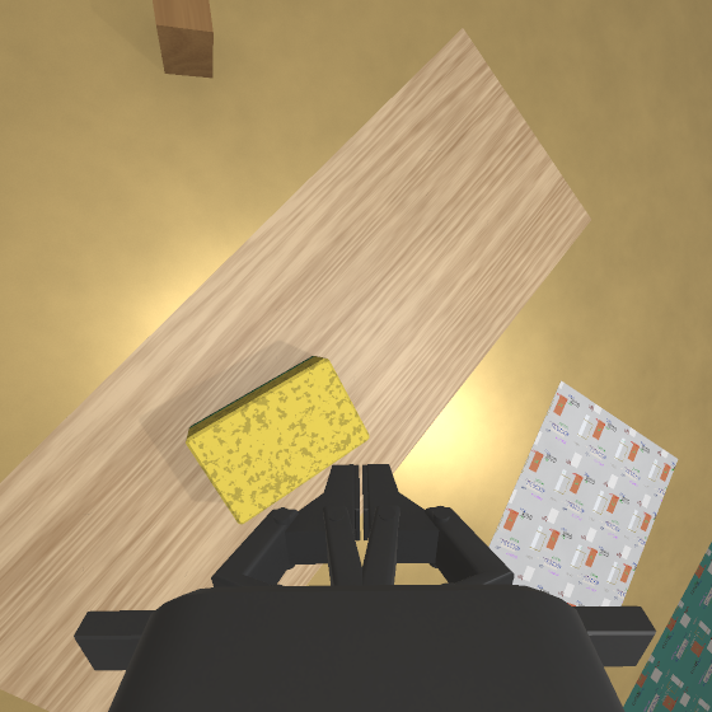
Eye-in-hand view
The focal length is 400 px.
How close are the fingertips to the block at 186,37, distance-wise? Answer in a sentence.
The distance from the fingertips to the block at 186,37 is 27.1 centimetres.
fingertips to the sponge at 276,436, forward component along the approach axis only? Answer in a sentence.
Only counting the approach direction, the sponge at 276,436 is forward of the fingertip plane by 11.0 centimetres.
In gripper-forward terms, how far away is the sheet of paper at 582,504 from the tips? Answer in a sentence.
Depth-wise, along the approach, the sheet of paper at 582,504 lies in front of the fingers by 19.7 centimetres.
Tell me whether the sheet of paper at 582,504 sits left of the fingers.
No
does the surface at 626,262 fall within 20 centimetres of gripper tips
No
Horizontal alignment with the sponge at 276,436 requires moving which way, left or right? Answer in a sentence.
To center on the sponge at 276,436, the arm must translate left.
